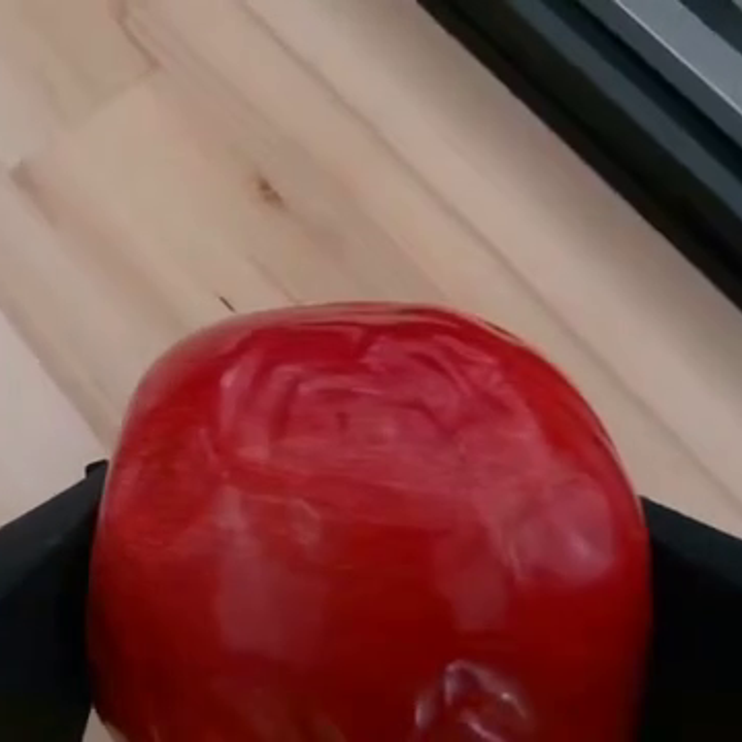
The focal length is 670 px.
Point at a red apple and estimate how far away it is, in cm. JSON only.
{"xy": [372, 567], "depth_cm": 6.8}
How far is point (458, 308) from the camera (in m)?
0.154
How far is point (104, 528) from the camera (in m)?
0.079
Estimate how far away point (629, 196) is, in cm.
16.1
